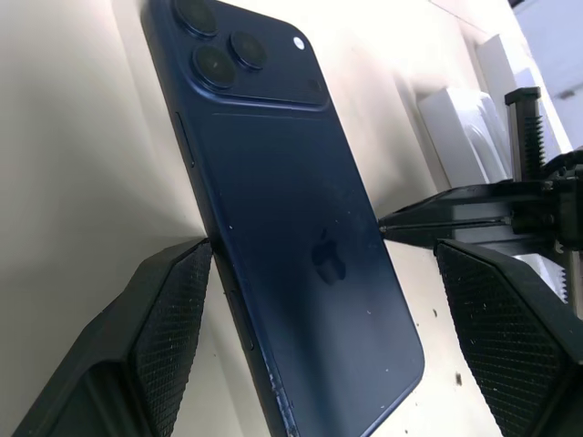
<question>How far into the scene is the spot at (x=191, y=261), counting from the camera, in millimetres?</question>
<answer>Roughly 86mm.</answer>
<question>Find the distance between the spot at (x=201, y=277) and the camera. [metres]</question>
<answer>Around 0.092m.</answer>
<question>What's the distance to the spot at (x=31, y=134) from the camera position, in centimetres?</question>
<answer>The camera is 8.7cm from the spot at (x=31, y=134).</answer>
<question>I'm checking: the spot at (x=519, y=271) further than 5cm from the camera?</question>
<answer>Yes.</answer>
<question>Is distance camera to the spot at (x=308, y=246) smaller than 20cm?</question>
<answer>Yes.</answer>
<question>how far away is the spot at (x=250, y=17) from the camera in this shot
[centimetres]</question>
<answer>Its depth is about 13.2cm.</answer>
